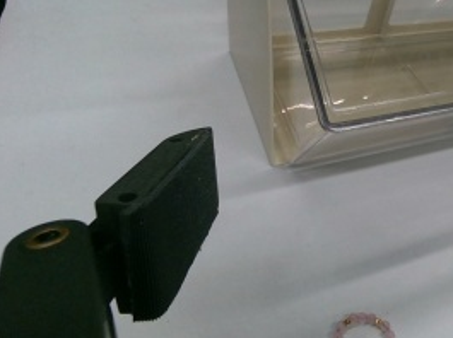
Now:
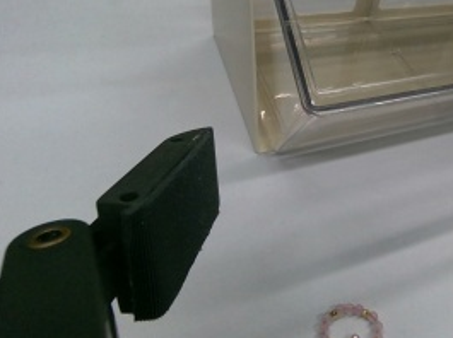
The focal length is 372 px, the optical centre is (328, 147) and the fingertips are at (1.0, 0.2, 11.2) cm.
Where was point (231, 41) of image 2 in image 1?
[247, 57]
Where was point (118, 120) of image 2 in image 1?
[139, 133]
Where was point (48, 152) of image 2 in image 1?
[74, 164]
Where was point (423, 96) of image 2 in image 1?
[433, 113]
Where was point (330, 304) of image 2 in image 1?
[343, 313]
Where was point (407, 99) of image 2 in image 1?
[419, 116]
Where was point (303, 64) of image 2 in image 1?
[320, 81]
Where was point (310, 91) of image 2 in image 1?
[326, 108]
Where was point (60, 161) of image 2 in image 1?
[85, 172]
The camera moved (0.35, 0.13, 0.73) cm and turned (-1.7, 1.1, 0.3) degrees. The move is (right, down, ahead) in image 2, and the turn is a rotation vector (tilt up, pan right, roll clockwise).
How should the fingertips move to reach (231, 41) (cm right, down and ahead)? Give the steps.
In image 1: (247, 57)
Lens distortion: small
Corrected for the turn = (247, 57) rotated by (1.7, -1.1, -0.3) degrees = (238, 45)
Disparity in x = 238 - 231 = 7 px, too small to triangulate
Depth by eye ≈ 22.8 cm
Right of the camera = (x - centre x) · depth / focal length = (231 - 328) · 22.8 / 372 = -5.9 cm
Down from the camera = (y - centre y) · depth / focal length = (41 - 147) · 22.8 / 372 = -6.5 cm
Offset = (right, down, depth) - fingertips = (-5.9, -6.5, 22.8) - (1.0, 0.2, 11.2) = (-6.9, -6.7, 11.6) cm
Between the fingers? no
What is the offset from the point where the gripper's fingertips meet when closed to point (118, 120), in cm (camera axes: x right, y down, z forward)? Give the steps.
In image 1: (139, 133)
Lens distortion: small
Corrected for the turn = (139, 133) rotated by (1.7, -1.1, -0.3) degrees = (130, 123)
Disparity in x = 130 - 118 = 12 px
Pixels from centre = 130 - 328 = -198 px
Depth = (focal length · move right - pixels from centre · move ahead) / disparity = (372 · 0.35 - (-198) · 0.73) / 12 = (130.2 - (-144.54)) / 12 = 274.74 / 12 = 22.9 cm
Right of the camera = (x - centre x) · depth / focal length = (118 - 328) · 22.9 / 372 = -12.9 cm
Down from the camera = (y - centre y) · depth / focal length = (120 - 147) · 22.9 / 372 = -1.7 cm
Offset = (right, down, depth) - fingertips = (-12.9, -1.7, 22.9) - (1.0, 0.2, 11.2) = (-13.9, -1.9, 11.7) cm
Between the fingers? no
